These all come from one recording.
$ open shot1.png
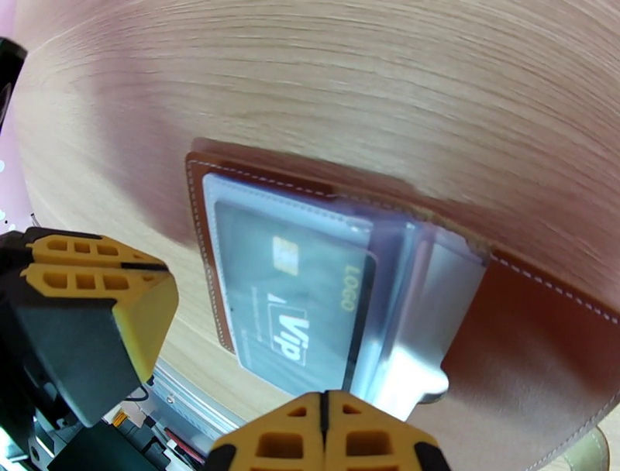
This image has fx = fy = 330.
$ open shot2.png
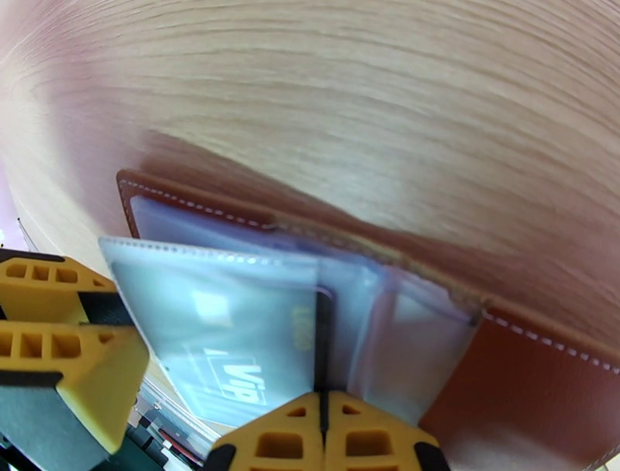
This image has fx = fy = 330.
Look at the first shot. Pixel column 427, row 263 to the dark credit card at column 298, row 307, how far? 4.3 cm
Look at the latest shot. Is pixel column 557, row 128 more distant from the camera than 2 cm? Yes
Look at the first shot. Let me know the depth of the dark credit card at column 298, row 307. 10.3 cm
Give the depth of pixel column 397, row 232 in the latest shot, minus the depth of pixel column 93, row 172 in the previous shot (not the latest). -10.6 cm
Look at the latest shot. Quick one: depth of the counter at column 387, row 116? 4.6 cm
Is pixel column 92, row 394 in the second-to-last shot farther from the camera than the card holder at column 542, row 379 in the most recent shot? Yes
